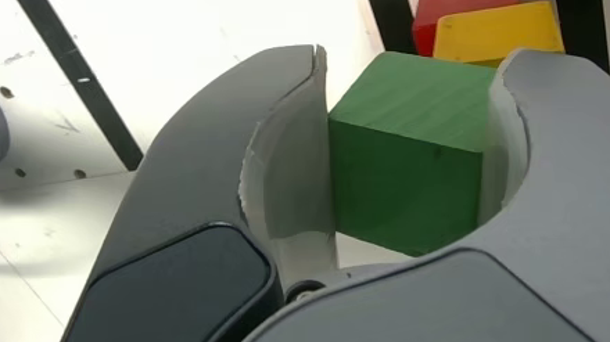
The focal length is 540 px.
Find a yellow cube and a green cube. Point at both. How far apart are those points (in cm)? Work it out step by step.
Yellow cube: pixel (476, 38), depth ≈ 18.2 cm
Green cube: pixel (402, 208), depth ≈ 12.0 cm
Difference in the image plane ≈ 5.6 cm
Depth difference = 18.2 - 12.0 = 6.2 cm
Total distance = √(difference in the image plane² + depth difference²) = √(5.6² + 6.2²) = 8.4 cm
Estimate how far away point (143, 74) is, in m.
0.306
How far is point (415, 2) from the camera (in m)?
0.247
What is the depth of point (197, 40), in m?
0.285
